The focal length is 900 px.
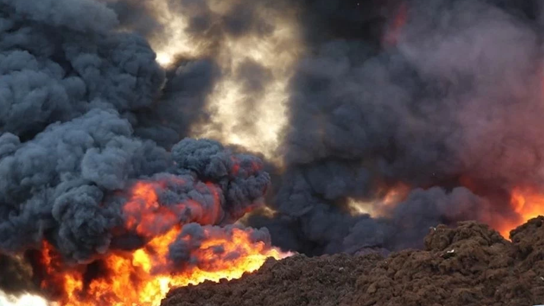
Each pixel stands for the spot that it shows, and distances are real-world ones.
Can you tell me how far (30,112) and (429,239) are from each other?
13.2 m

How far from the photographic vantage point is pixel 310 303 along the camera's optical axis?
23266 mm

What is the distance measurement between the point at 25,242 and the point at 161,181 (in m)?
4.60

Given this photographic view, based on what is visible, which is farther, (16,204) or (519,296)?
(16,204)

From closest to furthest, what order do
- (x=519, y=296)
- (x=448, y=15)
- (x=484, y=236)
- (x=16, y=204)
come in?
1. (x=519, y=296)
2. (x=484, y=236)
3. (x=16, y=204)
4. (x=448, y=15)

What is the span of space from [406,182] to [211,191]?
8.53 meters

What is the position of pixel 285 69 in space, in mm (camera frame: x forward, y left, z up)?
(35370, -533, 3291)

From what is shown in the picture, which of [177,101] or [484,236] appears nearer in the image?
[484,236]

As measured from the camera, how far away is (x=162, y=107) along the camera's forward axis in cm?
3387

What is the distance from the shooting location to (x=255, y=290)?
24346mm

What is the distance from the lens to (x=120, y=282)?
28.1 m

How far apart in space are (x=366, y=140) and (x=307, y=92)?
9.93 ft

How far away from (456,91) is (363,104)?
3.40m

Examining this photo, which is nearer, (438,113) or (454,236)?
(454,236)

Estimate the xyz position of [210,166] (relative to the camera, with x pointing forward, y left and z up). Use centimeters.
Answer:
(2891, 199, -43)

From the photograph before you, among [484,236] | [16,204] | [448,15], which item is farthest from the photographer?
[448,15]

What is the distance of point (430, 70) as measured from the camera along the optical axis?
3302 cm

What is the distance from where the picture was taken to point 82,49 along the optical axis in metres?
31.2

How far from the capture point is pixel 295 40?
35.8 metres

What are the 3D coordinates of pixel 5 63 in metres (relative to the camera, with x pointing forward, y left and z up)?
(29.21, 8.69, 2.91)

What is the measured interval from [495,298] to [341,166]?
584 inches

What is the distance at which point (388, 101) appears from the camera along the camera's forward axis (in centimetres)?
3327

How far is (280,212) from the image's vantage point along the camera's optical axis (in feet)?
109
